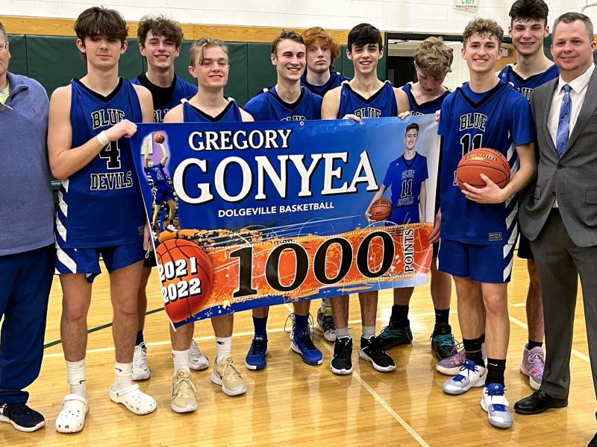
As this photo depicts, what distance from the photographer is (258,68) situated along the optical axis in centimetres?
827

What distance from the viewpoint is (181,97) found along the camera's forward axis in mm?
3533

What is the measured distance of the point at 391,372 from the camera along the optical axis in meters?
3.58

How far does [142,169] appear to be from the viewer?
112 inches

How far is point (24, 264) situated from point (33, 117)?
64 cm

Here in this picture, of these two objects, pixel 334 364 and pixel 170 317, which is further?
pixel 334 364

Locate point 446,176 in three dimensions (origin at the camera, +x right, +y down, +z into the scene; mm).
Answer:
(743, -238, 3169)

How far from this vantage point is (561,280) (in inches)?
113

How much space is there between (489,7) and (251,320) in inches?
275

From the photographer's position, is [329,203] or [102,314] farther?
[102,314]

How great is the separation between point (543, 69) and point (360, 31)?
0.98 meters

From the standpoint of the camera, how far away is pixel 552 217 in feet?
9.14

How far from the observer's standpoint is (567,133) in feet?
8.86

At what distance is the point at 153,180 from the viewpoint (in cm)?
288

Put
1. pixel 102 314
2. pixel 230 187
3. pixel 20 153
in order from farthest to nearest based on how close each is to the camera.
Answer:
pixel 102 314 → pixel 230 187 → pixel 20 153

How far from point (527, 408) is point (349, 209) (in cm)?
132

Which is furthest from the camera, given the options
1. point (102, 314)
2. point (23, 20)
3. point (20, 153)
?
point (23, 20)

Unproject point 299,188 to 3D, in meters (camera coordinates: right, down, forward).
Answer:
(0.01, -0.18, 3.25)

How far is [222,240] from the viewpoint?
311 cm

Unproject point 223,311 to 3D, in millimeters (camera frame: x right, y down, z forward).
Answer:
(-378, 445, 3165)

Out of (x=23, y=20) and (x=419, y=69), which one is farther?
(x=23, y=20)

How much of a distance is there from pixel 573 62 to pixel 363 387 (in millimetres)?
1902

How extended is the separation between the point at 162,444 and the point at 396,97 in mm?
2180
